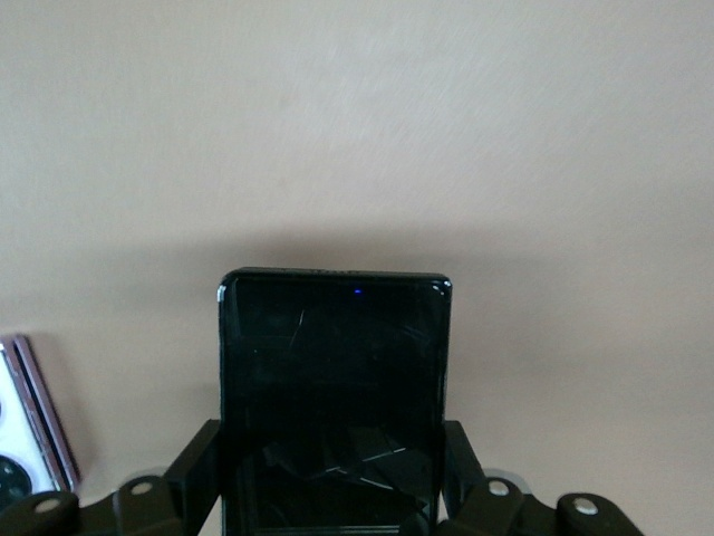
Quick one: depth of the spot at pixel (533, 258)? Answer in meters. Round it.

That's 0.19 m.

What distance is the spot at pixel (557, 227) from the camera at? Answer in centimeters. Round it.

Approximately 19 cm.

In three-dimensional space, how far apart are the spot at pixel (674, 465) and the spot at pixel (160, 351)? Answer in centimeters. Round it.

Best guess: 26 cm.

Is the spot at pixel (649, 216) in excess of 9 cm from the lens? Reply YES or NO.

YES

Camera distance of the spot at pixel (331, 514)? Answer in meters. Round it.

0.14 m.

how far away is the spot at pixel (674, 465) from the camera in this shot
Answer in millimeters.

Somewhere near 215 mm.

